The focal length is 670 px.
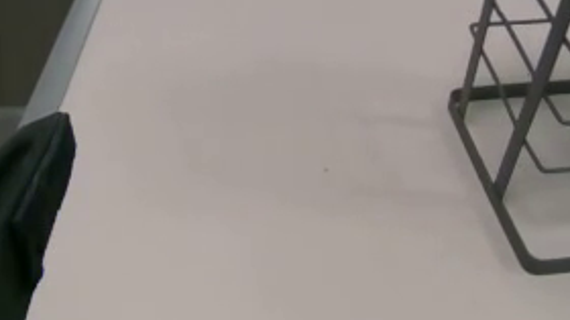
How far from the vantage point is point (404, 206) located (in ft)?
1.27

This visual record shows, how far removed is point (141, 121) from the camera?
0.45 m

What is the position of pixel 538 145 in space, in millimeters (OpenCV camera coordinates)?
(160, -9, 420)

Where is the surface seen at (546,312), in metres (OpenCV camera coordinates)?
(0.132, 0.077, 0.332)

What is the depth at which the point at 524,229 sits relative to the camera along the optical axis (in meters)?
0.37

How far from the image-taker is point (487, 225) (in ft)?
1.23

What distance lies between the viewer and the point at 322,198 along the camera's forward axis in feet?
1.28

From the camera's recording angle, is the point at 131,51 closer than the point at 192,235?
No

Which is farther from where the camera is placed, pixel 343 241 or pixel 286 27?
pixel 286 27

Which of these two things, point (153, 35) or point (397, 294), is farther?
point (153, 35)

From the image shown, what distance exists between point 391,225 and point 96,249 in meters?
0.17

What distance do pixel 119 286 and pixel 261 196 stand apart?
97mm

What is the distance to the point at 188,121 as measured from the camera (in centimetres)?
44.5

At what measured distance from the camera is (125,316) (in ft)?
1.09

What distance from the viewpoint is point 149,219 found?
0.38m

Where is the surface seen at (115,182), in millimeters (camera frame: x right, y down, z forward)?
(-103, 14, 403)

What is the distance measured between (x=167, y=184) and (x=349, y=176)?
11.0cm

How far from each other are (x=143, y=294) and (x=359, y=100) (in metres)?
0.20

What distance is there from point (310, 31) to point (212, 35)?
77mm

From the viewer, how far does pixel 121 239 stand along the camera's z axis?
36.9 cm

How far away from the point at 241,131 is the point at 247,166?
0.03 metres
